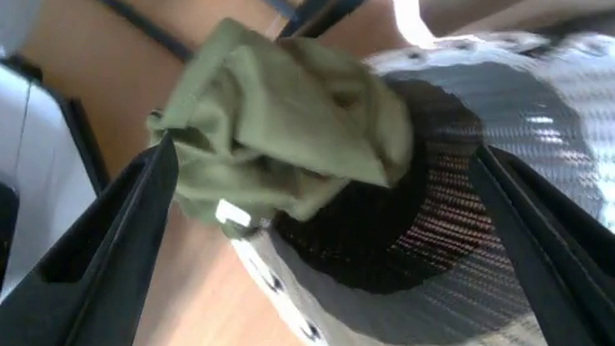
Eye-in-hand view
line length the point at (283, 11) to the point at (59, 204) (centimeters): 44.6
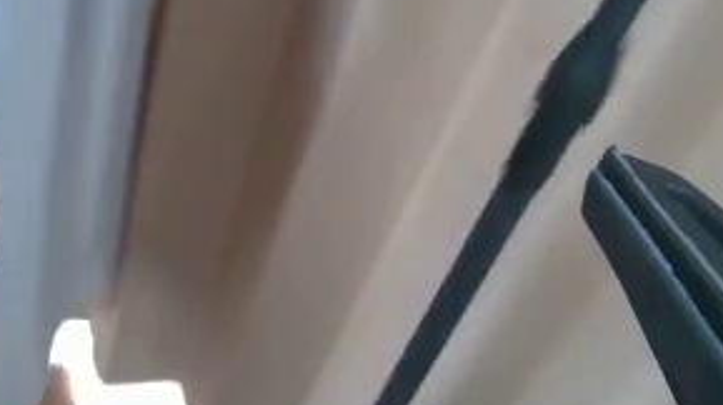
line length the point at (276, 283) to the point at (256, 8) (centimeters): 31.1
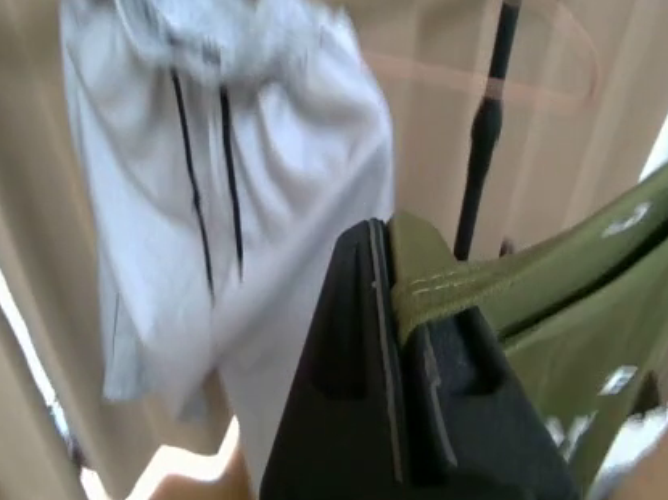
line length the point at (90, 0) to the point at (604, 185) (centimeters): 116.9
